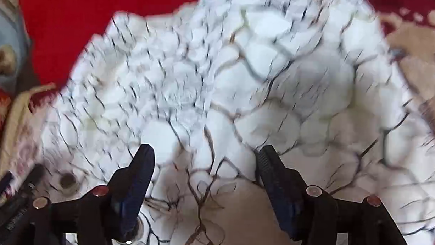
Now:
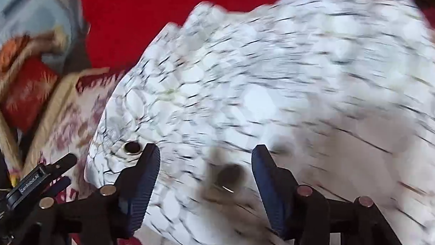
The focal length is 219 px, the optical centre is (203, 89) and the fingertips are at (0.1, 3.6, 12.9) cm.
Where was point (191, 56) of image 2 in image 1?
[110, 77]
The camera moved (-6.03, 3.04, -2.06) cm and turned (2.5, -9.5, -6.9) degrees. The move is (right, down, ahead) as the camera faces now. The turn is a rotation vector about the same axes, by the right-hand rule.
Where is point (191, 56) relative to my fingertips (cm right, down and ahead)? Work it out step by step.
Match in image 1: (110, 77)
Lens distortion: too large to triangulate
Depth: about 31.9 cm
Right of the camera = (x - centre x) * depth / focal length = (191 - 203) * 31.9 / 219 = -1.7 cm
Down from the camera = (y - centre y) * depth / focal length = (56 - 89) * 31.9 / 219 = -4.8 cm
From the fingertips = (right, down, depth) - fingertips = (-1.7, -4.8, 31.9) - (0.1, 3.6, 12.9) = (-1.8, -8.4, 19.0) cm
Between the fingers? no
